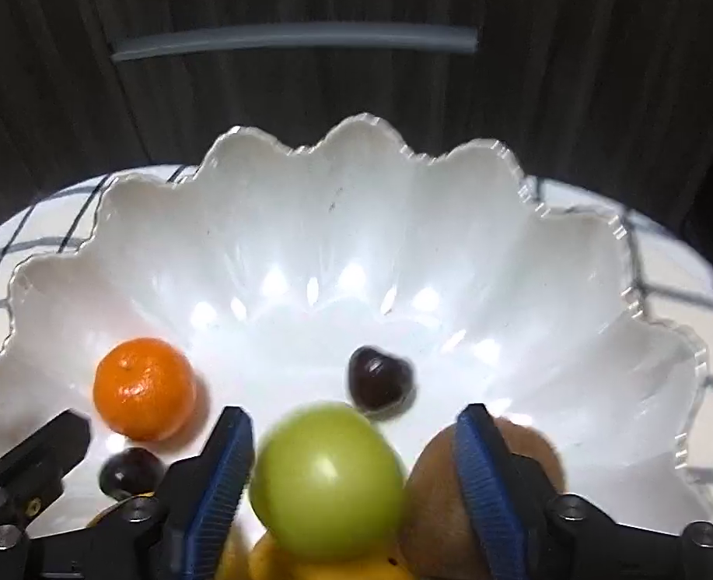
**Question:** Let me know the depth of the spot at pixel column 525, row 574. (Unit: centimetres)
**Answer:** It's about 6.2 centimeters away.

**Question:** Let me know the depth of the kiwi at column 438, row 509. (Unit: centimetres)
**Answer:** It's about 13.3 centimeters away.

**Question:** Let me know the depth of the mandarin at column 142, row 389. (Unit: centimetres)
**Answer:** It's about 17.7 centimeters away.

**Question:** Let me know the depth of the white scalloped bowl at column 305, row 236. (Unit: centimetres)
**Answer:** It's about 24.4 centimeters away.

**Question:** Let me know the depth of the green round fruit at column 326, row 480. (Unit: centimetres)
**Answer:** It's about 12.1 centimeters away.

